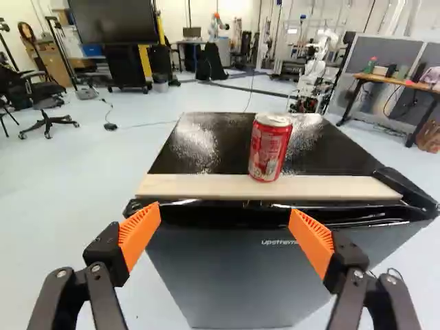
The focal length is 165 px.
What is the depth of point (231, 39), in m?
6.894
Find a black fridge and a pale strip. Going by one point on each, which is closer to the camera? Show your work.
Black fridge: at (237, 275), depth ≈ 34.6 cm
Pale strip: at (207, 188), depth ≈ 26.8 cm
Comparison: 26.8 < 34.6
Closer: pale strip
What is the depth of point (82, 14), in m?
2.773
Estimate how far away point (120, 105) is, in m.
3.053
